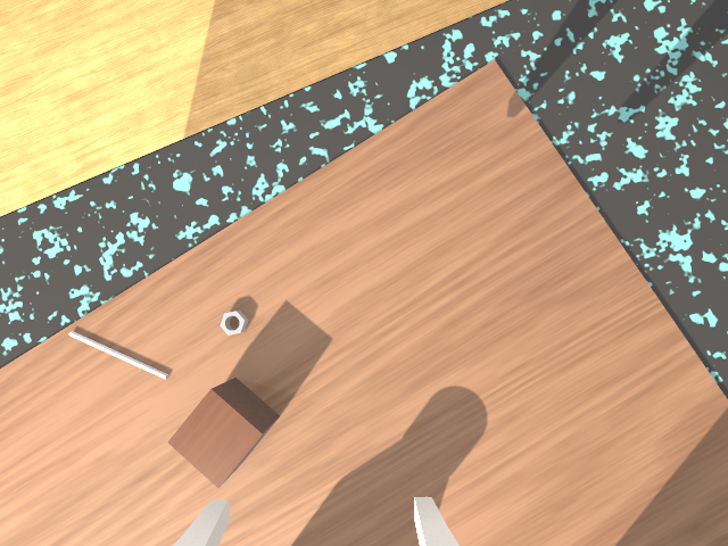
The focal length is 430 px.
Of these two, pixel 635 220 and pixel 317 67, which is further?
pixel 317 67

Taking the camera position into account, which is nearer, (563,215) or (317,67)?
(563,215)

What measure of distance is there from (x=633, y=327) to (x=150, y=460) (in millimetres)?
285

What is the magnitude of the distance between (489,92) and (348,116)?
0.084 meters

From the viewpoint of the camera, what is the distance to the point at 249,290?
25.6cm

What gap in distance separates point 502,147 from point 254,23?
1126mm

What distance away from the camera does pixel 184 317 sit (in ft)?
0.843

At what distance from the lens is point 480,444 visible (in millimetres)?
241

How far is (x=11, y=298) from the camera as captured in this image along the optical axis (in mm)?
268

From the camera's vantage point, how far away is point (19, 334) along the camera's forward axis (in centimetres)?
26.6

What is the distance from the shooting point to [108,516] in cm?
25.2

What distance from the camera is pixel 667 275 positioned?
9.57 inches

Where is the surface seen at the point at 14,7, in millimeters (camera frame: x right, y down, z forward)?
(-960, -729, 1190)

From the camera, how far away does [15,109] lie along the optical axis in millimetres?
1168

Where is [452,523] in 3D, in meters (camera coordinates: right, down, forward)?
(0.049, 0.138, 0.239)

